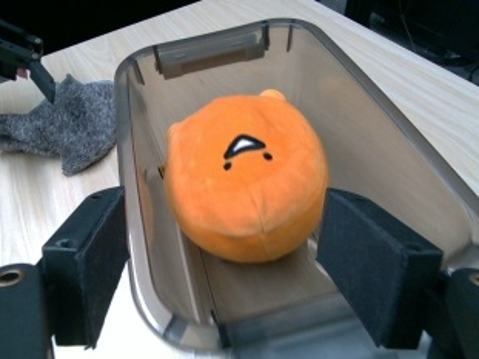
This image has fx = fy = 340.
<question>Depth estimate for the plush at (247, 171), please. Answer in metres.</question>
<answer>About 0.207 metres</answer>
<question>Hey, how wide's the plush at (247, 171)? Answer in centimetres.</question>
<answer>About 11.4 centimetres</answer>
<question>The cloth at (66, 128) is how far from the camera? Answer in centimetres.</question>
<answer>About 37.8 centimetres</answer>
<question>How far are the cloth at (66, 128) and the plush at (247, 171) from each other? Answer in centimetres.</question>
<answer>About 25.0 centimetres</answer>
